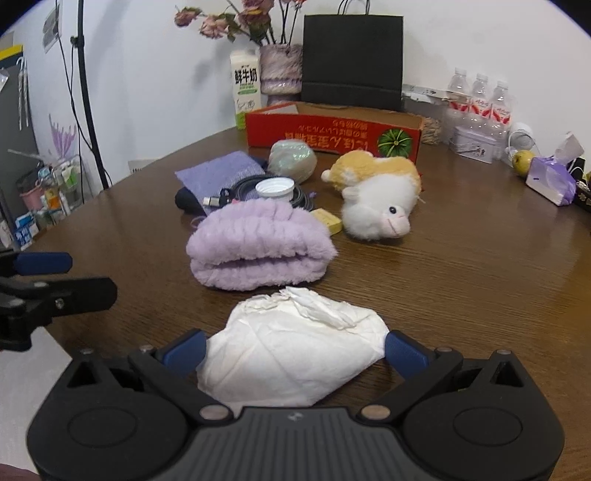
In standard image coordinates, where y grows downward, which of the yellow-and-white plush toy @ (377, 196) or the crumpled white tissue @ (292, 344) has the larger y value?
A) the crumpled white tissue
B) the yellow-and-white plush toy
A) the crumpled white tissue
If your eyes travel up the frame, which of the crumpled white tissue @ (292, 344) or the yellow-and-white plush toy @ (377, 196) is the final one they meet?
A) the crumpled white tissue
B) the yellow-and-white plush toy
B) the yellow-and-white plush toy
